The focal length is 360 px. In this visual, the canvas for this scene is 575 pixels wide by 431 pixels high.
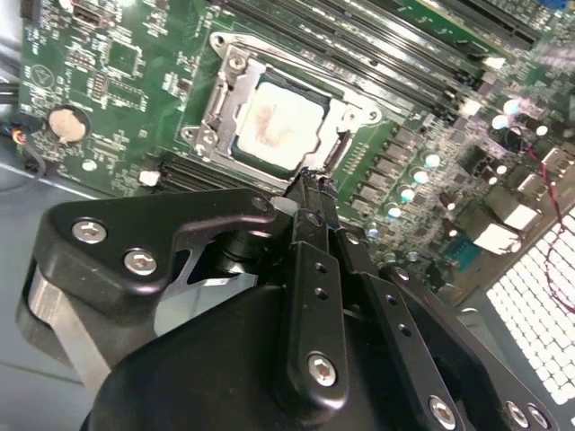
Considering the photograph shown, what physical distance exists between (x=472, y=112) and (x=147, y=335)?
0.19 metres

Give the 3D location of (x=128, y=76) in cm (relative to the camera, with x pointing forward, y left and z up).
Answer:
(19.6, 8.7, 7.6)

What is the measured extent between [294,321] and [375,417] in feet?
0.07

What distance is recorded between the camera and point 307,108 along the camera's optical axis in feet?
0.64

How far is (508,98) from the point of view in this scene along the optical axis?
0.20 metres

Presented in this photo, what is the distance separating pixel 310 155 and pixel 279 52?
0.06 metres

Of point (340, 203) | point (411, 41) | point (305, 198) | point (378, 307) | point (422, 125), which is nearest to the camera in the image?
point (378, 307)

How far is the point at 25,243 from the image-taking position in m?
0.18

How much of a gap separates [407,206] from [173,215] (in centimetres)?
18.7

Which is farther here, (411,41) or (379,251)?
(379,251)

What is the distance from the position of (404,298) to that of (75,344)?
0.281 ft

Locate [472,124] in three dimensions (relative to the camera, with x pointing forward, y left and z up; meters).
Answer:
(0.208, -0.110, 0.053)

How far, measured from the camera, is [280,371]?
6.2 centimetres

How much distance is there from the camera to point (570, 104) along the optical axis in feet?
0.66

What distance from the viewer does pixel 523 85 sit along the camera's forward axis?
0.20 meters

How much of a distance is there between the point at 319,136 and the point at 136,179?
12.0 cm

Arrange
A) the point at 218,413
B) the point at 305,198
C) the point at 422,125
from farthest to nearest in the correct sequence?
the point at 422,125 > the point at 305,198 > the point at 218,413

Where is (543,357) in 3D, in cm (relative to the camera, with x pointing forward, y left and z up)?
(18.2, -13.3, -7.4)

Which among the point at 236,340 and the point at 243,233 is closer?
the point at 236,340

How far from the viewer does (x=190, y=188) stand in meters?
0.23

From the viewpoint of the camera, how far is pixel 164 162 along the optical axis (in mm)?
211

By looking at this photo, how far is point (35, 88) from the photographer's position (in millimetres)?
200
